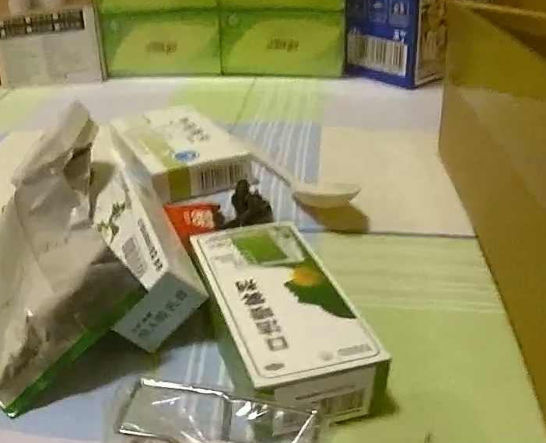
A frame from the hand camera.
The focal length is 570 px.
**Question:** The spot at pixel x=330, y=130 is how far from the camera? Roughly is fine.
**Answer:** 50cm

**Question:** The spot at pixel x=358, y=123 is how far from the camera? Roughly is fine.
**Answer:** 52cm

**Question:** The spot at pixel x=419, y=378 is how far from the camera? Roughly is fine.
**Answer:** 25cm

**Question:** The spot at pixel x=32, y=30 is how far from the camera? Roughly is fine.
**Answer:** 61cm

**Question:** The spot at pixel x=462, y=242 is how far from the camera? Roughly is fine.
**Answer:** 35cm

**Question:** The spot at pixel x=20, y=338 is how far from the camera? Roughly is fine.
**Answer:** 23cm

